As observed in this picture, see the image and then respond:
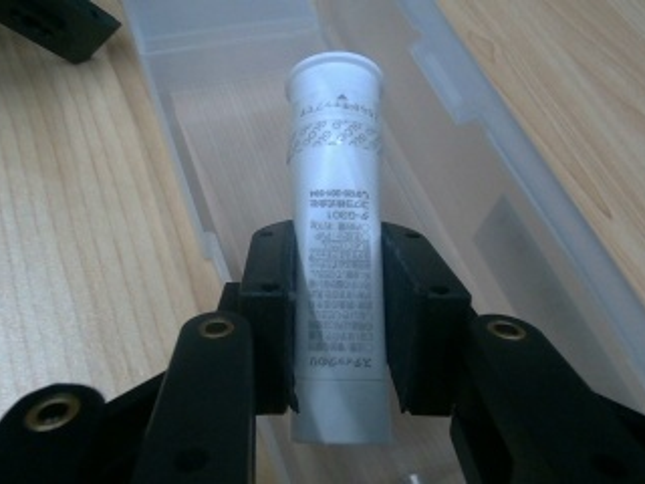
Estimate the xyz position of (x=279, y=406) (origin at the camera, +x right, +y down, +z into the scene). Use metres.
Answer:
(-0.008, 0.030, 0.080)

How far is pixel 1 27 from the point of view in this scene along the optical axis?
16.6 cm

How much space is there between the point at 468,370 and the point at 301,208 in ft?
0.157

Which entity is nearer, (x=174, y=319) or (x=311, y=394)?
(x=311, y=394)

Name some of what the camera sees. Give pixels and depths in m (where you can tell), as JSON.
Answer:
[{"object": "clear plastic box", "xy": [510, 172]}, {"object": "white printed plastic tube", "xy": [335, 232], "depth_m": 0.096}]

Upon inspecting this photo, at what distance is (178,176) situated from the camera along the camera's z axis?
0.508 feet

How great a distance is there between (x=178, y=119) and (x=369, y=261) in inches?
4.29

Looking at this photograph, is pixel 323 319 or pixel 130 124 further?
pixel 130 124

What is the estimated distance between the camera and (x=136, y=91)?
16.7 centimetres

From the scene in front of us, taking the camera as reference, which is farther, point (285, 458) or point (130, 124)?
point (130, 124)

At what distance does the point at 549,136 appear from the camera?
0.209m

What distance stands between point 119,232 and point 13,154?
0.049 meters

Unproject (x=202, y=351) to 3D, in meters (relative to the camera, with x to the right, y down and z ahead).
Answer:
(-0.018, 0.017, 0.065)

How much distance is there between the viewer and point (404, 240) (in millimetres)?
95

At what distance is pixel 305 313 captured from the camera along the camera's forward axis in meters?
0.091

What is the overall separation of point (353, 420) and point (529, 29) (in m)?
0.239

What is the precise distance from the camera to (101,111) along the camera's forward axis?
0.160 metres

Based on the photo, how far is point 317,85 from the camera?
110mm
